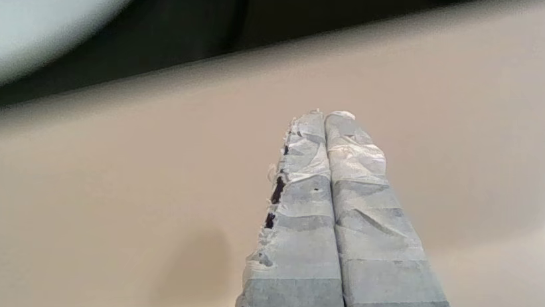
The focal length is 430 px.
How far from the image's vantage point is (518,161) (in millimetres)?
210

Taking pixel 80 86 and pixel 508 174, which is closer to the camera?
pixel 508 174

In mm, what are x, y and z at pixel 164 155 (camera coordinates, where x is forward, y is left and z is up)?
(240, 59, -1)

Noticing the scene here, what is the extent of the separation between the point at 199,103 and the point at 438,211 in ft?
0.464

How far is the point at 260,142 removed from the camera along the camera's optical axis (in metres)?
0.234

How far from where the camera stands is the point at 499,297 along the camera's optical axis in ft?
0.613

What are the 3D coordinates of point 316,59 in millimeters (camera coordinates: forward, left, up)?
(251, -26, 55)

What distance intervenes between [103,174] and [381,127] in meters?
0.154

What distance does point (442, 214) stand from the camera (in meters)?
0.205

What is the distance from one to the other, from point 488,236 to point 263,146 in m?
0.120

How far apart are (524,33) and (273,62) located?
14.4cm

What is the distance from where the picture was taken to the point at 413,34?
24.8 cm

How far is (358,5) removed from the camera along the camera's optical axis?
10.28 inches

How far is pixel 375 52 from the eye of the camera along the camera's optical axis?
24.7cm

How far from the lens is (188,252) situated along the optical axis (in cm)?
21.6

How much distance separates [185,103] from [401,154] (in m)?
0.124

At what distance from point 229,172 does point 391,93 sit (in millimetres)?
98

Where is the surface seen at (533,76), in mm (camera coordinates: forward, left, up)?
(227, -141, 42)

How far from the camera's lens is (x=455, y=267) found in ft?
0.638
